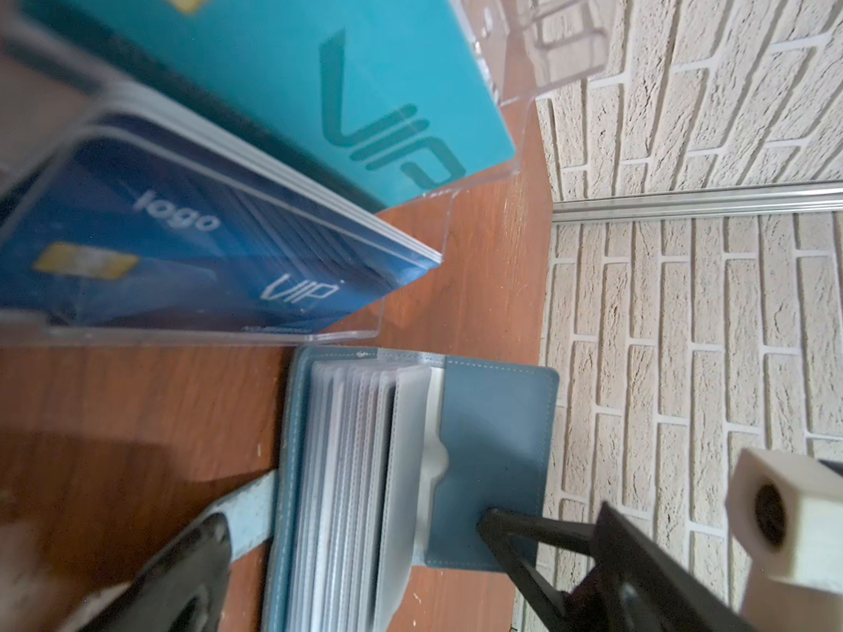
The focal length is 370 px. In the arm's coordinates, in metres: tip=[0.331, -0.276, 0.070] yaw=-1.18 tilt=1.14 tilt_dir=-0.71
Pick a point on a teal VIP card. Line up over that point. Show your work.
Teal VIP card: at (330, 67)
Going straight down, the gripper lands at: (253, 483)
Error right in the picture ~ -0.032 m (measured in the arm's xy plane; from this camera angle, the point appears right of the landing spot)
Error up in the picture ~ 0.091 m
Picture right, in the arm's axes = (cos(yaw), sin(yaw)) = (cos(-1.18), sin(-1.18)) = (0.381, -0.925)
Picture up, in the arm's axes = (-sin(yaw), cos(yaw)) = (0.925, 0.381)
Move = error right * picture right + error up * picture up = -0.032 * (0.381, -0.925) + 0.091 * (0.925, 0.381) = (0.072, 0.064) m
Target = tip + move = (0.331, -0.276) + (0.072, 0.064) = (0.403, -0.212) m
Distance to move = sqrt(0.072**2 + 0.064**2) = 0.096 m
Lined up before the move (within 0.02 m)? 0.096 >= 0.02, so no
